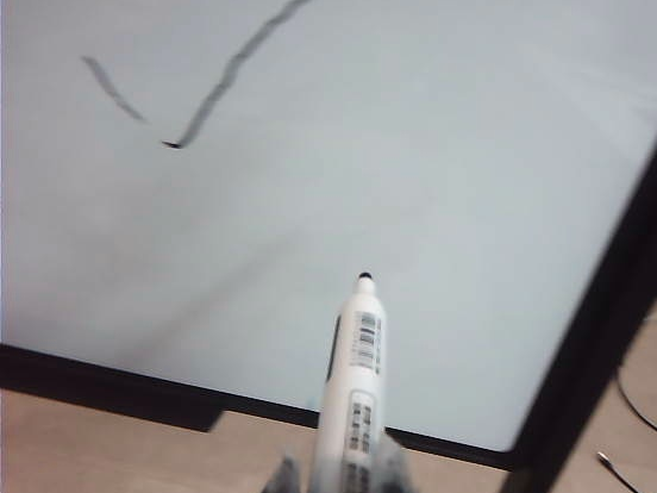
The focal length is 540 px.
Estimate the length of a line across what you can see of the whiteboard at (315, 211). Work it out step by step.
Physical size ≈ 36.8 cm
Endpoints: (10, 208), (620, 214)
Apparent size = sqrt((620 - 10)^2 + (214 - 208)^2) = 610 px
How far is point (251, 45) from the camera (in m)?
0.279
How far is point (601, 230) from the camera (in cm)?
30.6
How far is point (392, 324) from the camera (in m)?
0.348
